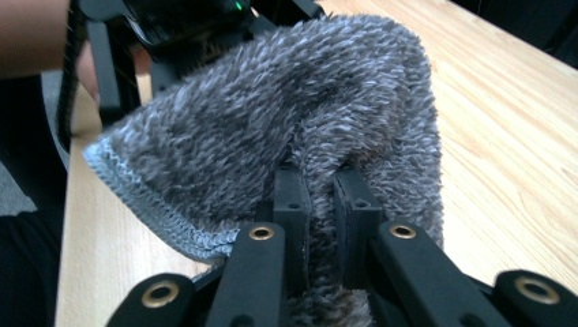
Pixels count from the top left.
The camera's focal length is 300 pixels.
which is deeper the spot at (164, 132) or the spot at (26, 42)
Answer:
Looks like the spot at (26, 42).
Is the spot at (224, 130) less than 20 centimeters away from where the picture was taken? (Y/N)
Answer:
Y.
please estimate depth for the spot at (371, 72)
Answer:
Approximately 8.9 centimeters.
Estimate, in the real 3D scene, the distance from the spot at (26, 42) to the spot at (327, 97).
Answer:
Looks like 25.4 centimeters.
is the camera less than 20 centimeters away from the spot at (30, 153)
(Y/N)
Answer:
N.
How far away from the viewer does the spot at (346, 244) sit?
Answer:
7.5 centimeters, roughly.
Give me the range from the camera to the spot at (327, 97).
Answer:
I'd estimate 9.0 centimeters.
